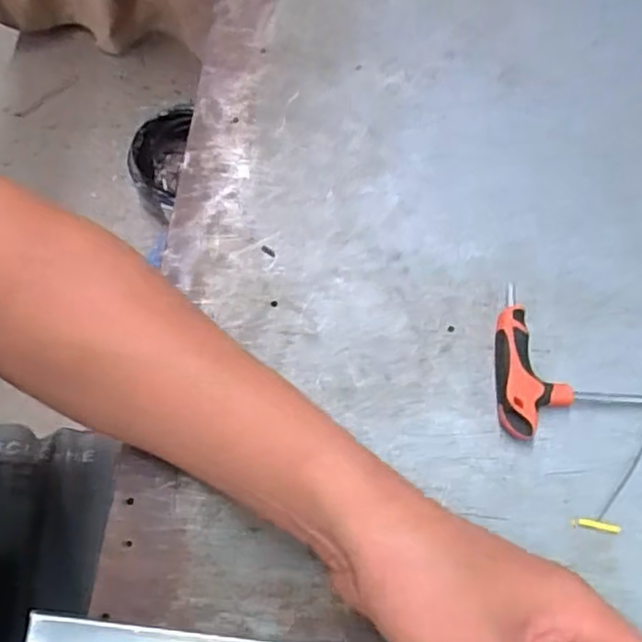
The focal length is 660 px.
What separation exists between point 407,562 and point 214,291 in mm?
204

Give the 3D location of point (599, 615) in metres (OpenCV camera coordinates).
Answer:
(0.108, 0.115, 0.249)

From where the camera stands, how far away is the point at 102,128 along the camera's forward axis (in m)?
1.12

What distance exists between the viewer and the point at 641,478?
1.148ft

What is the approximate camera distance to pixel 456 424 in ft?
1.18

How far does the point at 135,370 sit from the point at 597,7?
0.38 metres

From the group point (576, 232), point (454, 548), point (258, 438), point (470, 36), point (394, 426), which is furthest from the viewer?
point (470, 36)

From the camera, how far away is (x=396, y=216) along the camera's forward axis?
40.4cm

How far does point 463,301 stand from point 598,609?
185 millimetres

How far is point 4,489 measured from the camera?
43.1 cm

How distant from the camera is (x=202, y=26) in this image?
3.612 feet

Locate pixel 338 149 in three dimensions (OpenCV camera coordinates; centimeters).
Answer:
(1.1, -10.3, 41.8)

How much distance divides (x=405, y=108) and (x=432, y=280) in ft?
0.39

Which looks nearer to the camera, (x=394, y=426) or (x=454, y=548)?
(x=454, y=548)

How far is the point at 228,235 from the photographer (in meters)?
0.40

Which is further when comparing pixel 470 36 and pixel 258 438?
pixel 470 36

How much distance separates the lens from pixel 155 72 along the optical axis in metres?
1.16

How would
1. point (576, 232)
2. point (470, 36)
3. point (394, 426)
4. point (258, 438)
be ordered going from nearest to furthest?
point (258, 438) < point (394, 426) < point (576, 232) < point (470, 36)

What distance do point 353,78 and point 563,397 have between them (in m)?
0.24

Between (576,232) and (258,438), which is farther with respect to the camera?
(576,232)

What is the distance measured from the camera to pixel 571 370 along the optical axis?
1.218 feet

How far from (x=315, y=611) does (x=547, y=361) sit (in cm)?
18.6

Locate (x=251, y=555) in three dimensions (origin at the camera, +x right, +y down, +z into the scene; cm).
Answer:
(-3.6, 12.3, 33.5)
